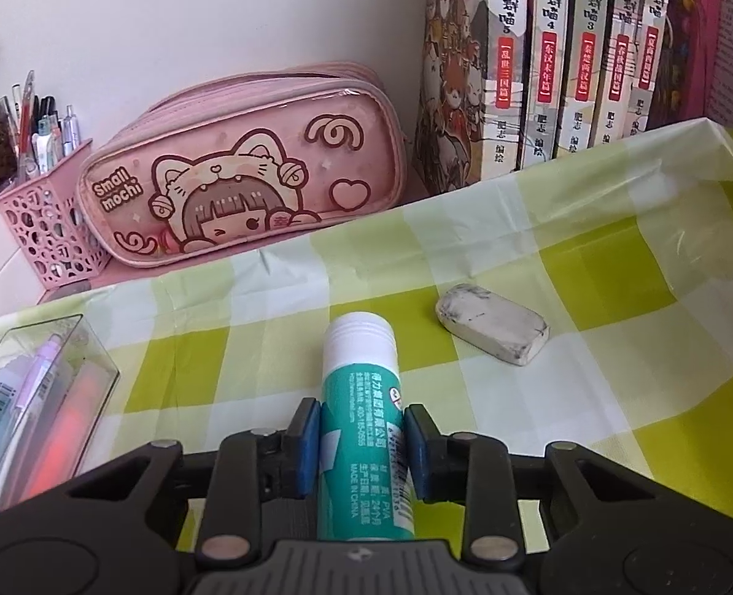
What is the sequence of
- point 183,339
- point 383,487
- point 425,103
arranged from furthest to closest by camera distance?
1. point 425,103
2. point 183,339
3. point 383,487

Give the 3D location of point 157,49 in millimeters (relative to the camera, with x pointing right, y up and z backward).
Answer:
(-161, 194, -292)

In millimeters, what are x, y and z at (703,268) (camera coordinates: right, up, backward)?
(166, 15, -181)

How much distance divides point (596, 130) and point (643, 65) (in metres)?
0.04

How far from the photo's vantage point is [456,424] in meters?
0.17

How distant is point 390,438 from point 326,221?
0.20m

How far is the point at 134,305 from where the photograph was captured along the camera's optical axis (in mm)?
261

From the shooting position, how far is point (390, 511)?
0.346 feet

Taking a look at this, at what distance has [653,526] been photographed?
53mm

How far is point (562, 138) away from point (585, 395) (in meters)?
0.11

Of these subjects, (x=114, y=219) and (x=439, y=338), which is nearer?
(x=439, y=338)

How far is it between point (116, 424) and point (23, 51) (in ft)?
1.08

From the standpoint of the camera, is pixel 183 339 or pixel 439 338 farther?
pixel 183 339

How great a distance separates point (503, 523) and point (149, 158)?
27.7cm

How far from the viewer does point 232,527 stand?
60 mm

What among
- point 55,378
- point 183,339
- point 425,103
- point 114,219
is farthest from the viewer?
point 425,103

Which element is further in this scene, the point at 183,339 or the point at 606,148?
the point at 183,339

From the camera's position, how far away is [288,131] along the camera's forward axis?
0.849 feet

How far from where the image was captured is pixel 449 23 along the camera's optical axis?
0.713 feet

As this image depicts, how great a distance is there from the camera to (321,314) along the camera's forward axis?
0.770 feet

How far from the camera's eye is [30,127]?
0.26 metres

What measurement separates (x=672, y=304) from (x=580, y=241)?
0.06 meters

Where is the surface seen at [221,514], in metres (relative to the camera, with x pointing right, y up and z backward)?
(-0.023, -0.034, -0.064)
